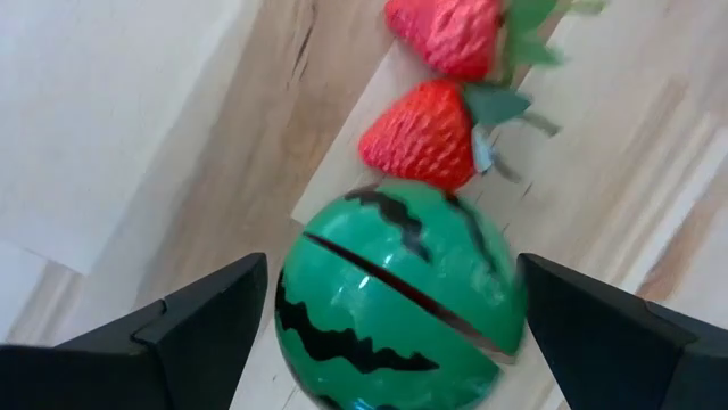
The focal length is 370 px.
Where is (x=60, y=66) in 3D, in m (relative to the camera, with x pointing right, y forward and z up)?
(-0.088, 0.104, 0.041)

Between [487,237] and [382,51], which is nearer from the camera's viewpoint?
[487,237]

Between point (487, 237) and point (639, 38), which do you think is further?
point (639, 38)

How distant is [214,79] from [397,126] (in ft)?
0.190

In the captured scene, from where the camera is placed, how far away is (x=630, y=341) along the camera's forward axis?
6.7 cm

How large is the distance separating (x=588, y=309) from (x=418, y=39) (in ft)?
0.265

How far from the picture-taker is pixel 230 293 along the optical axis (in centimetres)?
8.1

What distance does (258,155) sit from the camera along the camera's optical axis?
0.116 metres

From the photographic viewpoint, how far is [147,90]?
109 millimetres

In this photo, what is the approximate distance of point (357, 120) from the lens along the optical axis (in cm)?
11.9

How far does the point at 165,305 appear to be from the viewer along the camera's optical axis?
0.071 m

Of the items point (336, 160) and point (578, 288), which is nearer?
point (578, 288)

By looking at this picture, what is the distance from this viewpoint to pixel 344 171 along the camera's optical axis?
0.121m

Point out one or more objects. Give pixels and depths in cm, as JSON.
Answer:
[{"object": "toy watermelon", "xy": [398, 290], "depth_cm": 7.3}]

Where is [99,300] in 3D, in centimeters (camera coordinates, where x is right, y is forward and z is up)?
(-8.5, 11.7, -2.9)

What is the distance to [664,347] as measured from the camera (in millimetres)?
61

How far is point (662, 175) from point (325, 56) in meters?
0.133

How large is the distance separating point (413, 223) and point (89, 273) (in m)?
0.105
